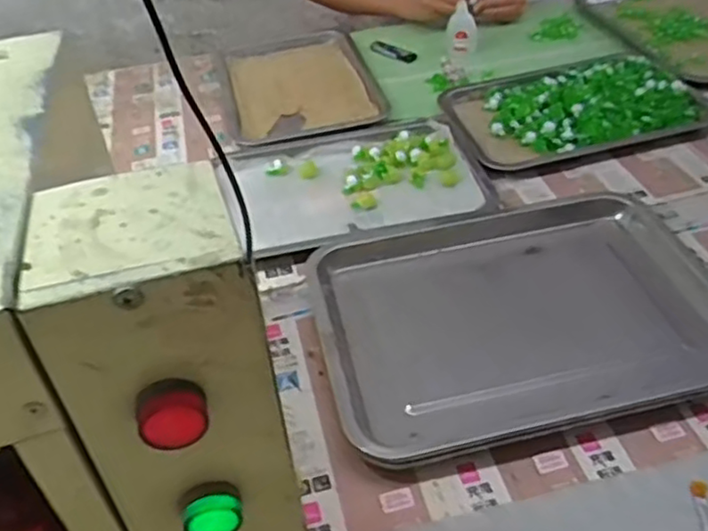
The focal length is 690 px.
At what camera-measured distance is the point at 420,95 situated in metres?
0.937

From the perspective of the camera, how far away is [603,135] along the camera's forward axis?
792 millimetres

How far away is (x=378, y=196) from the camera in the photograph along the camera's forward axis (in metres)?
0.769

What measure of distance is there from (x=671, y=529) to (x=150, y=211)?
0.390 meters

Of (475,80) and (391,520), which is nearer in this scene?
(391,520)

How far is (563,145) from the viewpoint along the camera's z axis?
2.630ft

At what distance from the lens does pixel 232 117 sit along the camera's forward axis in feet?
3.044

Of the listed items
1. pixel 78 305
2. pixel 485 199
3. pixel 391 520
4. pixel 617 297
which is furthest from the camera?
pixel 485 199

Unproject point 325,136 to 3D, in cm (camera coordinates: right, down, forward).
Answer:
(-3.5, -16.0, 86.1)

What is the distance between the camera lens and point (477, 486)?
49.5cm

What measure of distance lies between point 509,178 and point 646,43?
0.392m

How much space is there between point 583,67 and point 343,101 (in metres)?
0.329

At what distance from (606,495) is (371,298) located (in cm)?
26.6

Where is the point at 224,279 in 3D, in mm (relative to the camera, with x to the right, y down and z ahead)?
(-49, 5, 266)

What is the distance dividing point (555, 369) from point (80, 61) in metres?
1.805

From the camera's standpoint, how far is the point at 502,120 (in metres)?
0.853

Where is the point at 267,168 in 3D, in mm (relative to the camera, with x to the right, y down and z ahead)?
(-102, -114, 823)

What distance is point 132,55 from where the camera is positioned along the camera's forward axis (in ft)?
6.560

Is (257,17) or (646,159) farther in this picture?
(257,17)

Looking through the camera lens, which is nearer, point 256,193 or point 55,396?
point 55,396

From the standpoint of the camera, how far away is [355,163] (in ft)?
2.654

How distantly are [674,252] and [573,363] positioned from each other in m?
0.145

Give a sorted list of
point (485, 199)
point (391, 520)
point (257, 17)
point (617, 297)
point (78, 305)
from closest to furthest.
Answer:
1. point (78, 305)
2. point (391, 520)
3. point (617, 297)
4. point (485, 199)
5. point (257, 17)
